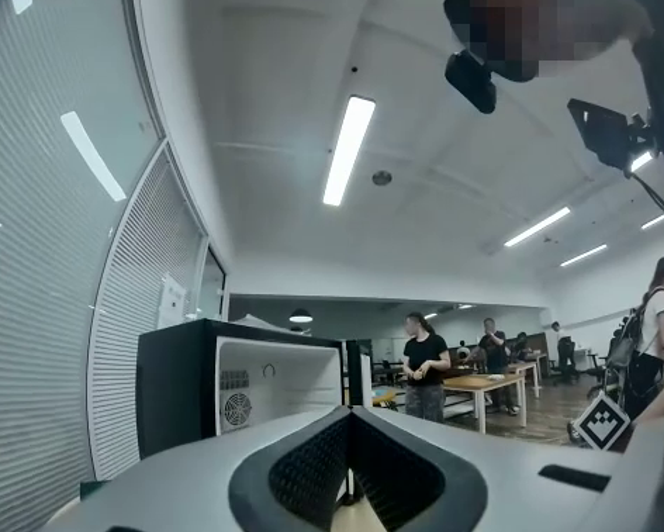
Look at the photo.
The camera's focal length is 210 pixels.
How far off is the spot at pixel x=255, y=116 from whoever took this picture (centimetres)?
About 216.0 centimetres
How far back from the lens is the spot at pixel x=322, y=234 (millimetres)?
About 3546 millimetres
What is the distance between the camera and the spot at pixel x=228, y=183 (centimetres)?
About 255.3 centimetres
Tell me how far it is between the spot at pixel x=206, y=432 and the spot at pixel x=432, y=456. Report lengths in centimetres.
About 29.0 centimetres
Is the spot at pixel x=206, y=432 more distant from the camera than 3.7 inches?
Yes
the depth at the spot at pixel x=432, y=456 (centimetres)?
About 4.8 centimetres
